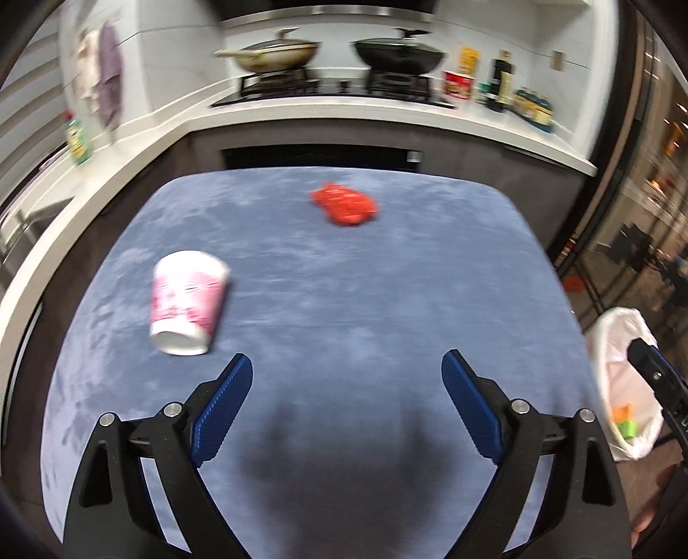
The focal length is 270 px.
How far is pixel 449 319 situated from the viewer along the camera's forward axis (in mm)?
248

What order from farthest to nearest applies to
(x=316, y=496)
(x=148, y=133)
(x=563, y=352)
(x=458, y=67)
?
1. (x=458, y=67)
2. (x=148, y=133)
3. (x=563, y=352)
4. (x=316, y=496)

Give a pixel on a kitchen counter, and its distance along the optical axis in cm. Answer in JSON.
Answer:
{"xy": [495, 125], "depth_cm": 55.6}

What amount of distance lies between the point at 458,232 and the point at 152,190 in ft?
2.23

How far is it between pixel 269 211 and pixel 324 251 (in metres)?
0.11

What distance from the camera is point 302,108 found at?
0.56 metres

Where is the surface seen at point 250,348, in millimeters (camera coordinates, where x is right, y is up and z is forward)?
(-84, -62, 220)

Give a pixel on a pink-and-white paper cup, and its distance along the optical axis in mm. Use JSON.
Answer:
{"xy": [187, 297], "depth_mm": 196}

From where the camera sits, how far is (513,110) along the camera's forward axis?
0.80m

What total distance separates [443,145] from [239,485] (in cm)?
78.7

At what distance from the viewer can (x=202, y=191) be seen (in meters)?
0.39

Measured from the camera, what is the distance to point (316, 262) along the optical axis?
0.29 meters

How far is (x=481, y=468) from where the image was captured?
0.15 metres

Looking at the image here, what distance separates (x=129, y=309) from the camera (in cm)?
23.4

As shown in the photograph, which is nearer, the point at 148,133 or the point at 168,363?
the point at 168,363

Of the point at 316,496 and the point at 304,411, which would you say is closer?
the point at 316,496

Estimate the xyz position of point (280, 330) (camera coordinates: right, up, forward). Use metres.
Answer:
(-0.059, -0.046, 0.234)

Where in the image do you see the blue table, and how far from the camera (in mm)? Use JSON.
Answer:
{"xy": [387, 301], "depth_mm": 260}

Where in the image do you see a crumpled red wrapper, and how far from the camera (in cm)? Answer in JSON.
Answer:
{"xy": [345, 207], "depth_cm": 31.1}

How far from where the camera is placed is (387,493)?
14.6cm

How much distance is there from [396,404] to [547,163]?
84.8cm

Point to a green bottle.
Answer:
(78, 140)
